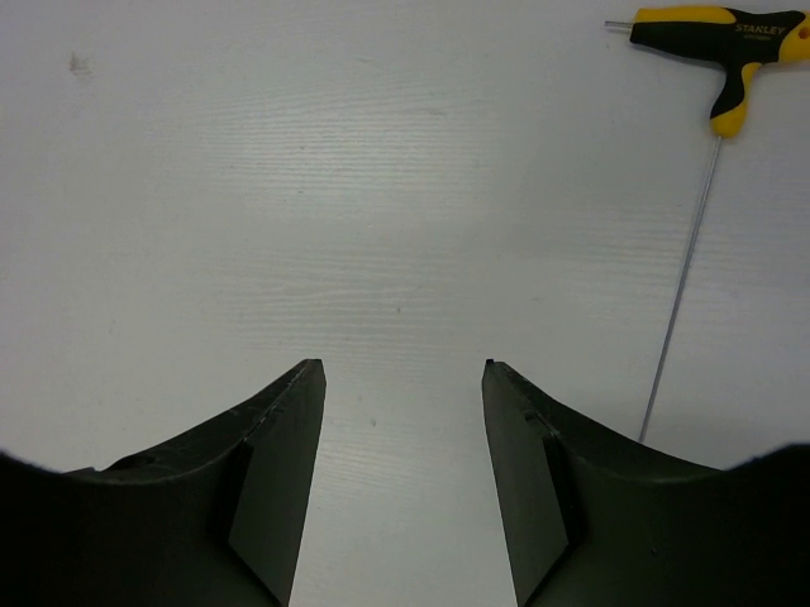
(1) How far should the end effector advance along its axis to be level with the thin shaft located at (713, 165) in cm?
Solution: Approximately 12.0 cm.
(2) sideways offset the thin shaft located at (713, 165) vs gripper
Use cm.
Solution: For the thin shaft located at (713, 165): 14.7 cm right.
